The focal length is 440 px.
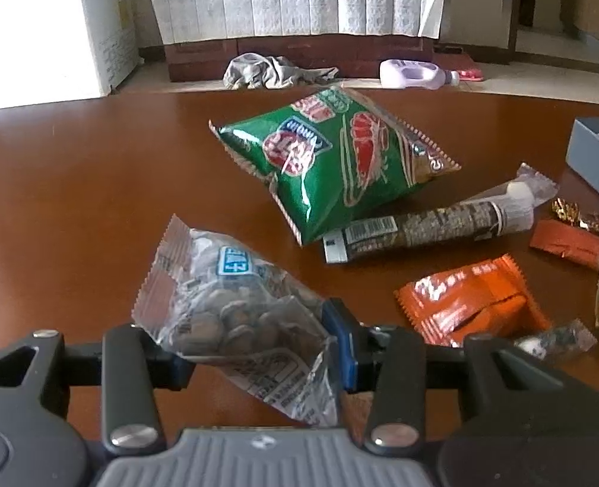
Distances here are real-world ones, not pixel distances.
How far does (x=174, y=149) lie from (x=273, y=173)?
167 mm

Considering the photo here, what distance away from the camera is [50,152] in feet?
1.32

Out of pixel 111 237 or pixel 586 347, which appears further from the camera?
pixel 111 237

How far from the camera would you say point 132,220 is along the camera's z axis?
12.12 inches

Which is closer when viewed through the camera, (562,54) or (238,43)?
(238,43)

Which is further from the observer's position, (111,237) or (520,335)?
(111,237)

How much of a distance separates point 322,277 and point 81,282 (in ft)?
0.49

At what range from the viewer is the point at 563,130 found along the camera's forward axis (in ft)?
1.36

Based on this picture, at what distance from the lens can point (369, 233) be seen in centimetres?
27.0

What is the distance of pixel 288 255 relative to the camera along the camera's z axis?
0.906ft

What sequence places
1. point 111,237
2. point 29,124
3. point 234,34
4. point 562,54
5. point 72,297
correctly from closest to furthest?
point 72,297 → point 111,237 → point 29,124 → point 234,34 → point 562,54

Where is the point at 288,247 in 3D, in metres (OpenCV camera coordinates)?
(-0.007, 0.002, 0.284)

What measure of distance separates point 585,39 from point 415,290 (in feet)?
13.54

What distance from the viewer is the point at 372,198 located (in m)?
0.27

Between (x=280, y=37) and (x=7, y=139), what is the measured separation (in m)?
1.65

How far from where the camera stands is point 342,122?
273mm

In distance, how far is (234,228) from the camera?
300mm

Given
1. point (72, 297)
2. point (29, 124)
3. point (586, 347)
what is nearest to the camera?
point (586, 347)

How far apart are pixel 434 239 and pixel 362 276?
0.165 feet

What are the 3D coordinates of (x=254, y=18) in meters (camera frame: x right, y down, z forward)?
(-0.186, -0.991, 1.789)

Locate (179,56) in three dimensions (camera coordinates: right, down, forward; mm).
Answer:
(-558, -873, 1909)

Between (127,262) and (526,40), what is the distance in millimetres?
3424

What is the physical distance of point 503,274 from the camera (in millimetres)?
221
